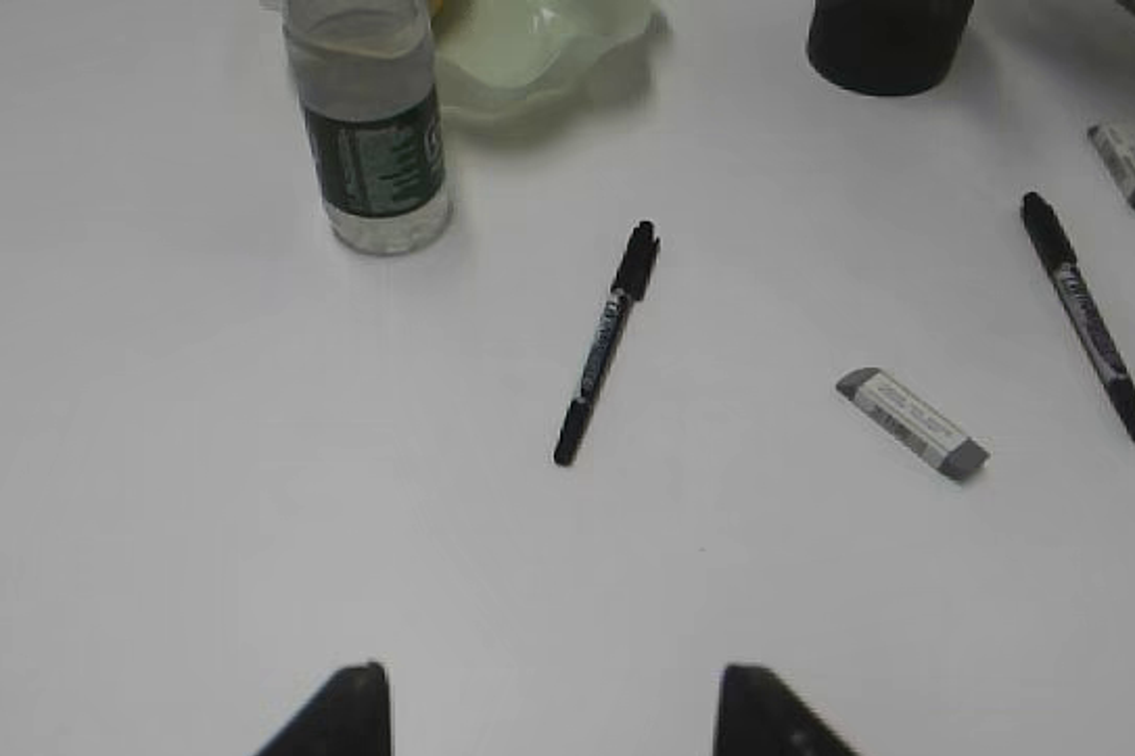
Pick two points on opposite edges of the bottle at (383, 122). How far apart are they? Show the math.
Physical size ~ 5.5 cm
Edges: (308, 131), (437, 116)
Size in pixels = sqrt((437 - 308)**2 + (131 - 116)**2) = 130 px
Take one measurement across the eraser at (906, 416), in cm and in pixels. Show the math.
Physical size ~ 6.3 cm
Edges: (852, 373), (974, 470)
Size in pixels = sqrt((974 - 852)**2 + (470 - 373)**2) = 156 px
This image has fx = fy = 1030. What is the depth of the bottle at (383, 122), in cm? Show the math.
Depth = focal length * physical size / size in pixels = 1030 * 5.5 / 130 = 43.6 cm
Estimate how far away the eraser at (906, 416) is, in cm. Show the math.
Depth = focal length * physical size / size in pixels = 1030 * 6.3 / 156 = 41.6 cm
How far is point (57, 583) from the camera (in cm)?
39.1
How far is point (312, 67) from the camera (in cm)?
41.2
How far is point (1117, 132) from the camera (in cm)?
51.4
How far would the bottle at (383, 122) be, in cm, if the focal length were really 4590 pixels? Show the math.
Depth = focal length * physical size / size in pixels = 4590 * 5.5 / 130 = 194.2 cm
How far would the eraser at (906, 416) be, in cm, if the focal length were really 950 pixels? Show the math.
Depth = focal length * physical size / size in pixels = 950 * 6.3 / 156 = 38.4 cm
